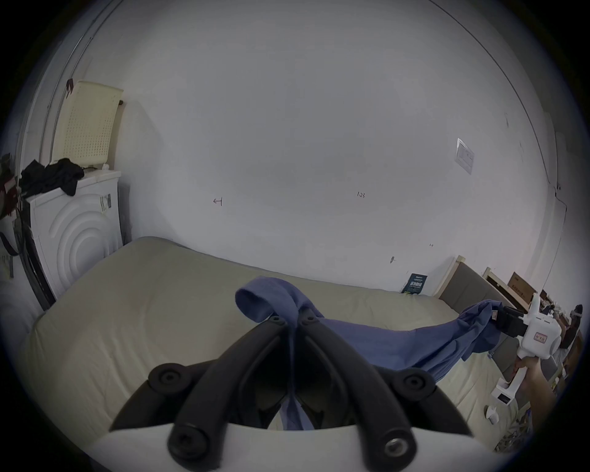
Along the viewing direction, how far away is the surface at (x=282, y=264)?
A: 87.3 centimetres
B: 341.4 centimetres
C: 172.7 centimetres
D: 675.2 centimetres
A

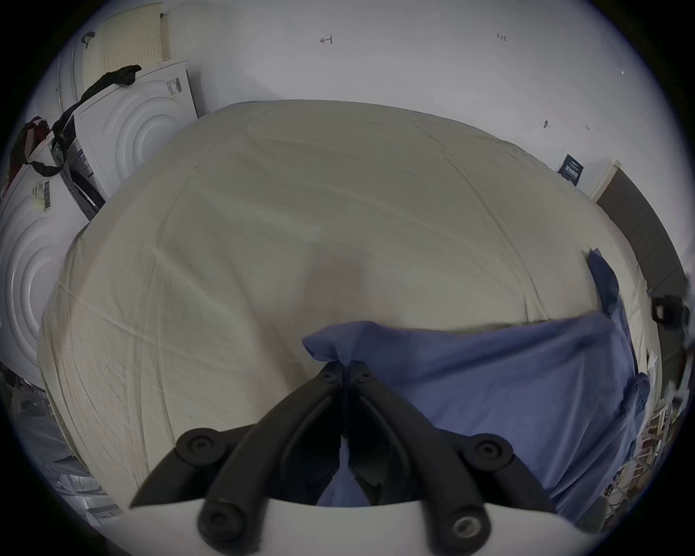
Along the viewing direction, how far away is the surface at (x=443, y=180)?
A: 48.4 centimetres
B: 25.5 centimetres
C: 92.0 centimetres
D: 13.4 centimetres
B

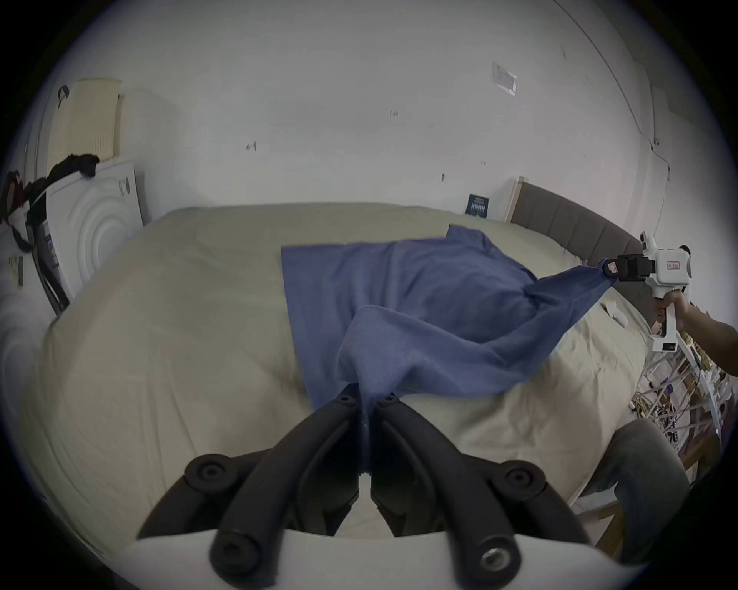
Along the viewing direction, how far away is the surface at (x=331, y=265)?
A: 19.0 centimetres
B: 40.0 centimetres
B

